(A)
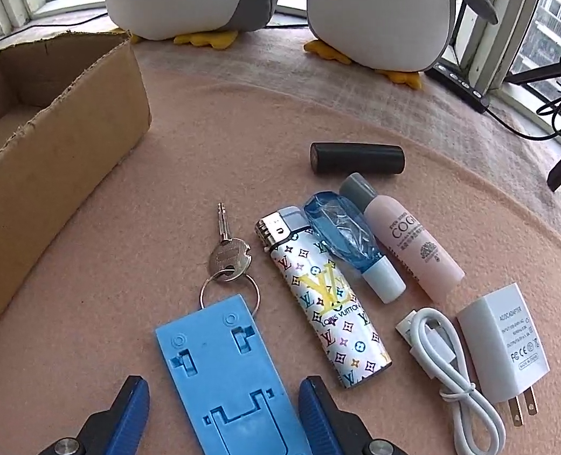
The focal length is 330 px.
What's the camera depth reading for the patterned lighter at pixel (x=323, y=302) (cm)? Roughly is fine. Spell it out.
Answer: thirteen centimetres
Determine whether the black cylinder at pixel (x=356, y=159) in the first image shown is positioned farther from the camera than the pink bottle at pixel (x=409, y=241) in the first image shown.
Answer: yes
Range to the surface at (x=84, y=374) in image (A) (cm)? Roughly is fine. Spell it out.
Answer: eleven centimetres
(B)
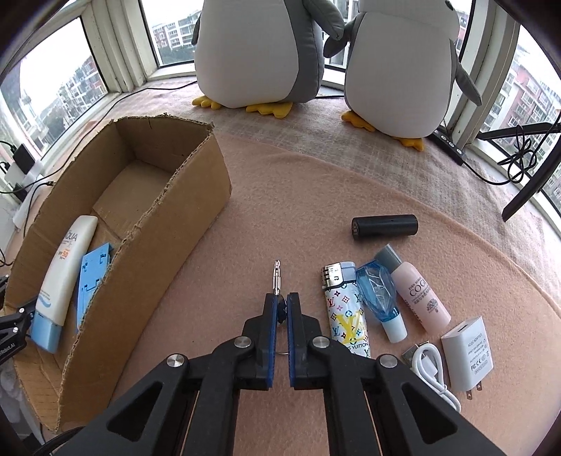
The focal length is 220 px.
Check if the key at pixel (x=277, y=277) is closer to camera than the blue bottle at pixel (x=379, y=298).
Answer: no
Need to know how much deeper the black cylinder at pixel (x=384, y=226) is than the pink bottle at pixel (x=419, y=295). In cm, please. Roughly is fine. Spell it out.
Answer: three centimetres
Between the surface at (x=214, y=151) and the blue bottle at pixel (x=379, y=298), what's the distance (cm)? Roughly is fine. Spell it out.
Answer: thirteen centimetres
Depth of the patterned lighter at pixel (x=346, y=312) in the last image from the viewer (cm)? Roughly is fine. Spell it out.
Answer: twelve centimetres
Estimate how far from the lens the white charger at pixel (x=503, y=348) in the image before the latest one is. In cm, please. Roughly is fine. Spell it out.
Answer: eleven centimetres
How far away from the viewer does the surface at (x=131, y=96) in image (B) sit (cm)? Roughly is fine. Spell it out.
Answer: thirty-four centimetres
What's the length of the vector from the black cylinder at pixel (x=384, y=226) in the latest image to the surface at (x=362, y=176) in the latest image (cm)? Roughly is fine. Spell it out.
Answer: six centimetres
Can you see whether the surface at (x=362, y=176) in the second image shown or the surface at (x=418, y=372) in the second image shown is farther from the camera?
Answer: the surface at (x=362, y=176) in the second image shown
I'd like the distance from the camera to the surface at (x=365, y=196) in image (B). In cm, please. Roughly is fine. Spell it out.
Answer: seventeen centimetres
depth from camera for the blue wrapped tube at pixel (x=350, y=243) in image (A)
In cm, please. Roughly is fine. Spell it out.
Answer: thirteen centimetres
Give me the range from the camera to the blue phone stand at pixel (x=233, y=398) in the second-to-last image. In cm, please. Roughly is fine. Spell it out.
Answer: eleven centimetres
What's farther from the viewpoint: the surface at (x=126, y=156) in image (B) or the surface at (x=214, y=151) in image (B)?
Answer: the surface at (x=126, y=156) in image (B)
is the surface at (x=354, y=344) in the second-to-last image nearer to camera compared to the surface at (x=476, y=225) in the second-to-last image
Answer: yes
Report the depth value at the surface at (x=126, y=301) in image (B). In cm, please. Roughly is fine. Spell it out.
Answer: nine centimetres
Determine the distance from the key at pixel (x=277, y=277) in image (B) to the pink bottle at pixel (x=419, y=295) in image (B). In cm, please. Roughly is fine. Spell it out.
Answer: nine centimetres
